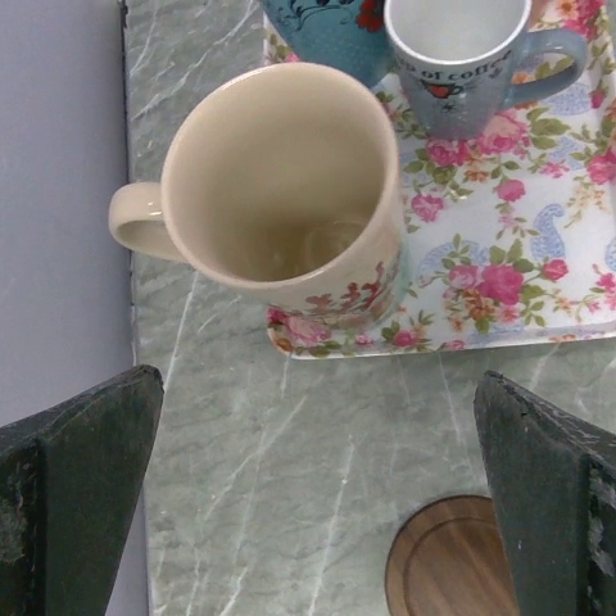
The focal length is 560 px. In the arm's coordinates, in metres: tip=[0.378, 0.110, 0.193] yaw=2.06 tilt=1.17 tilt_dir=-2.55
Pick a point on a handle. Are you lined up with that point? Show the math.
Handle: at (136, 225)
Where the gripper would land if lowered vertically: (398, 425)
Gap right in the picture ≈ -0.099 m
Gap up in the picture ≈ 0.079 m
Picture right, in the arm's axes = (cos(yaw), sin(yaw)) = (cos(2.06), sin(2.06)) = (-0.470, 0.883)
Picture up, in the arm's axes = (-sin(yaw), cos(yaw)) = (-0.883, -0.470)
Move = gap right · picture right + gap up · picture up = -0.099 · (-0.470, 0.883) + 0.079 · (-0.883, -0.470) = (-0.023, -0.125) m
New position = tip + move = (0.378, 0.110) + (-0.023, -0.125) = (0.355, -0.015) m
Length of the move = √((-0.023)² + (-0.125)²) = 0.127 m
Lined up (within 0.02 m)? 0.127 ≥ 0.02, so no
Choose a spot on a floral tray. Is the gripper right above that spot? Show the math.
Floral tray: at (529, 262)
Where the gripper would land if lowered vertically: (398, 425)
Gap right in the picture ≈ 0.078 m
Gap up in the picture ≈ 0.091 m
Picture right, in the arm's axes = (cos(yaw), sin(yaw)) = (cos(2.06), sin(2.06)) = (-0.470, 0.883)
Picture up, in the arm's axes = (-sin(yaw), cos(yaw)) = (-0.883, -0.470)
Move = gap right · picture right + gap up · picture up = 0.078 · (-0.470, 0.883) + 0.091 · (-0.883, -0.470) = (-0.117, 0.026) m
New position = tip + move = (0.378, 0.110) + (-0.117, 0.026) = (0.261, 0.136) m
Length of the move = √((-0.117)² + 0.026²) = 0.120 m
Lined up (within 0.02 m)? 0.120 ≥ 0.02, so no
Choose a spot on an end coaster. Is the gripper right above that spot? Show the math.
End coaster: at (445, 571)
Where the gripper would land if lowered vertically: (398, 425)
Gap right in the picture ≈ 0.025 m
Gap up in the picture ≈ -0.076 m
Picture right, in the arm's axes = (cos(yaw), sin(yaw)) = (cos(2.06), sin(2.06)) = (-0.470, 0.883)
Picture up, in the arm's axes = (-sin(yaw), cos(yaw)) = (-0.883, -0.470)
Move = gap right · picture right + gap up · picture up = 0.025 · (-0.470, 0.883) + (-0.076) · (-0.883, -0.470) = (0.055, 0.058) m
New position = tip + move = (0.378, 0.110) + (0.055, 0.058) = (0.433, 0.168) m
Length of the move = √(0.055² + 0.058²) = 0.080 m
Lined up (within 0.02 m)? 0.080 ≥ 0.02, so no
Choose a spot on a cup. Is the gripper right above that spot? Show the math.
Cup: at (461, 41)
Where the gripper would land if lowered vertically: (398, 425)
Gap right in the picture ≈ 0.046 m
Gap up in the picture ≈ 0.176 m
Picture right, in the arm's axes = (cos(yaw), sin(yaw)) = (cos(2.06), sin(2.06)) = (-0.470, 0.883)
Picture up, in the arm's axes = (-sin(yaw), cos(yaw)) = (-0.883, -0.470)
Move = gap right · picture right + gap up · picture up = 0.046 · (-0.470, 0.883) + 0.176 · (-0.883, -0.470) = (-0.177, -0.042) m
New position = tip + move = (0.378, 0.110) + (-0.177, -0.042) = (0.201, 0.068) m
Length of the move = √((-0.177)² + (-0.042)²) = 0.182 m
Lined up (within 0.02 m)? 0.182 ≥ 0.02, so no
